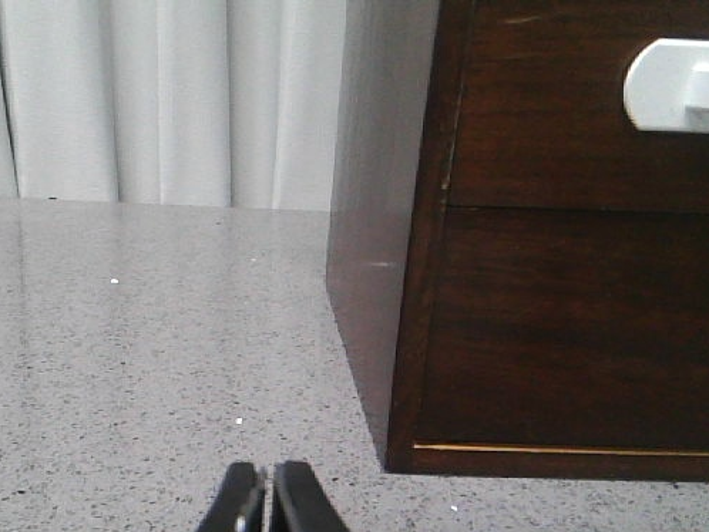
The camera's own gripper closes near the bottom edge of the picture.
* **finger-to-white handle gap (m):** 0.216
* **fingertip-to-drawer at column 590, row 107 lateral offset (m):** 0.114 right
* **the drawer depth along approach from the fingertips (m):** 0.158
